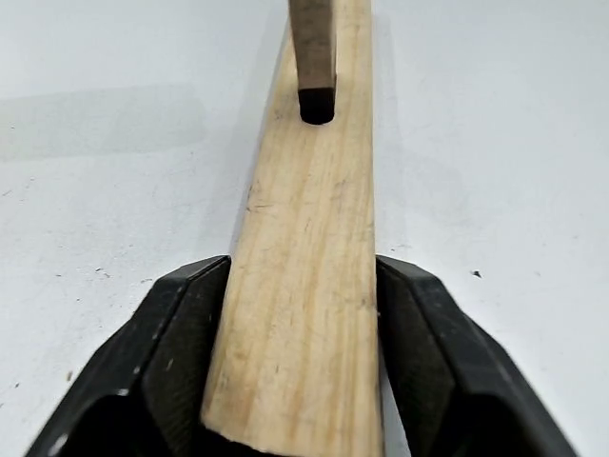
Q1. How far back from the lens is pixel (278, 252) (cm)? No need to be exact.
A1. That's 9 centimetres.

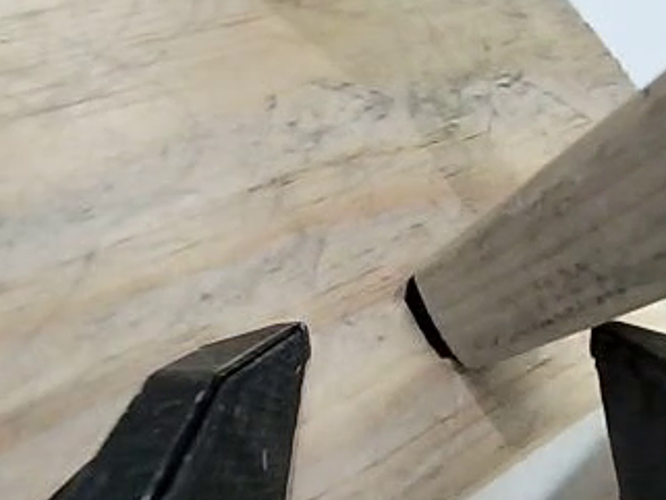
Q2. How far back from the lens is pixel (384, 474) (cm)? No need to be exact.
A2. That's 10 centimetres.

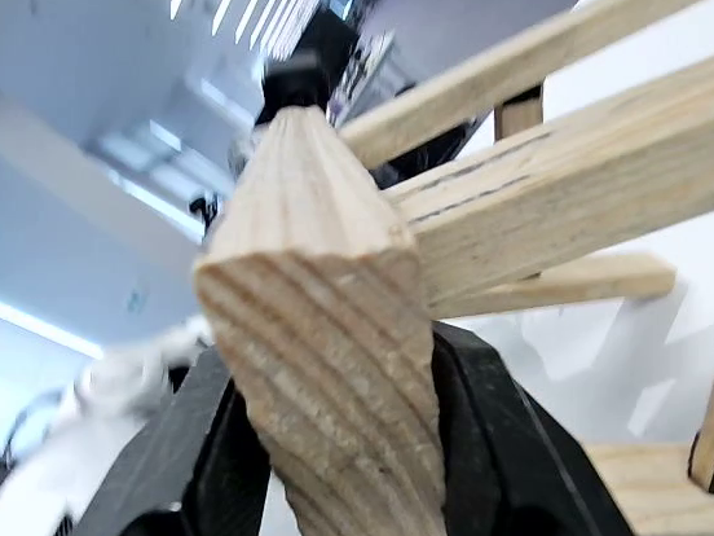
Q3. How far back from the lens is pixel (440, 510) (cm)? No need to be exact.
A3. That's 7 centimetres.

